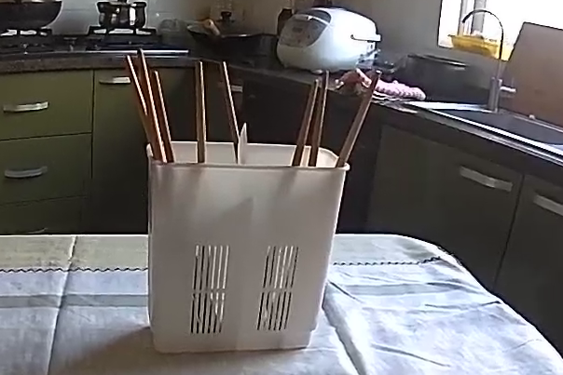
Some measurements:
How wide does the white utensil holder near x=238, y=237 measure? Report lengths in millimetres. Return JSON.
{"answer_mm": 138}

